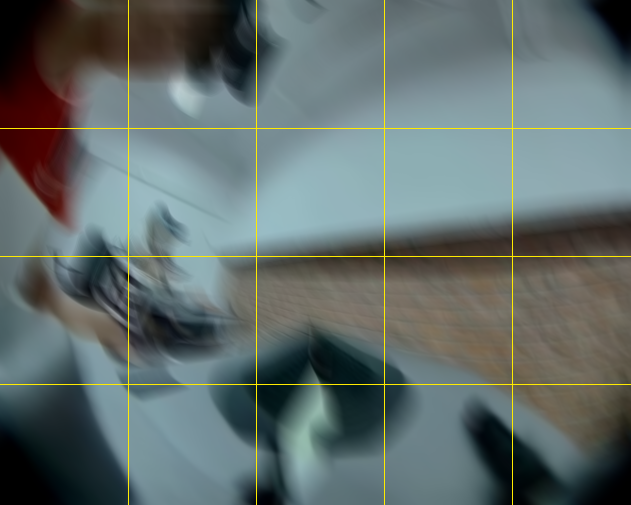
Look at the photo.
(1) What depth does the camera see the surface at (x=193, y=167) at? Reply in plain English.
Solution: It's roughly 7.0 feet from the lens.
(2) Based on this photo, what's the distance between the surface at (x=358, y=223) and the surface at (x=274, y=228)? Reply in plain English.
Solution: approx 2.6 feet
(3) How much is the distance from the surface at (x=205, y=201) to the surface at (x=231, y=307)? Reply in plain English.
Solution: Looks like 5.9 feet.
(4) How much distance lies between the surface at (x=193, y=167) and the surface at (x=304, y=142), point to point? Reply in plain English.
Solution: Roughly 6.6 feet.
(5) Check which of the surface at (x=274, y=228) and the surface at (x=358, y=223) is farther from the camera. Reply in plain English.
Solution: It would be the surface at (x=274, y=228).
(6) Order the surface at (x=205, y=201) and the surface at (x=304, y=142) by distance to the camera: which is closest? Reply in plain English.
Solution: Should be the surface at (x=304, y=142).
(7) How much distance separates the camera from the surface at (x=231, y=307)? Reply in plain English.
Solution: Around 5.9 feet.
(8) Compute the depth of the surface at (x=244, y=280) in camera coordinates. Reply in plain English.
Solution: About 5.7 feet from the camera.
